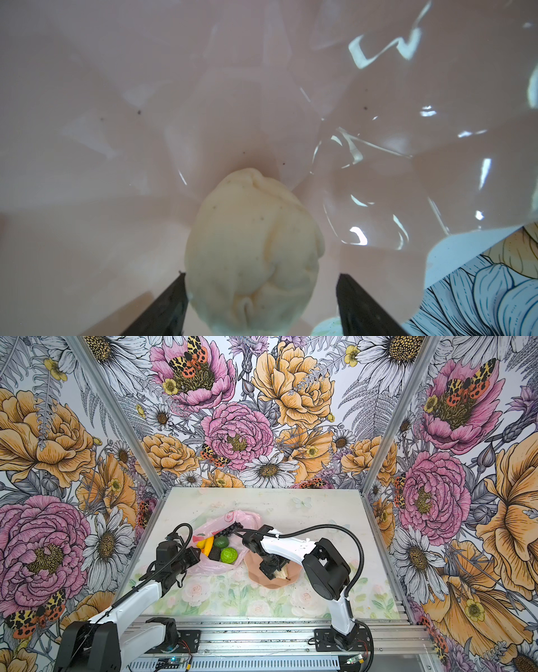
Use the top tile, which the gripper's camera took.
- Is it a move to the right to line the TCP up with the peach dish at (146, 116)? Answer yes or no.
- no
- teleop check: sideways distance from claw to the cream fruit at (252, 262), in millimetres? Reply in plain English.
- 3 mm left.
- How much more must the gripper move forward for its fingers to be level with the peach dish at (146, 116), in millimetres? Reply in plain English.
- The peach dish at (146, 116) is 17 mm ahead.
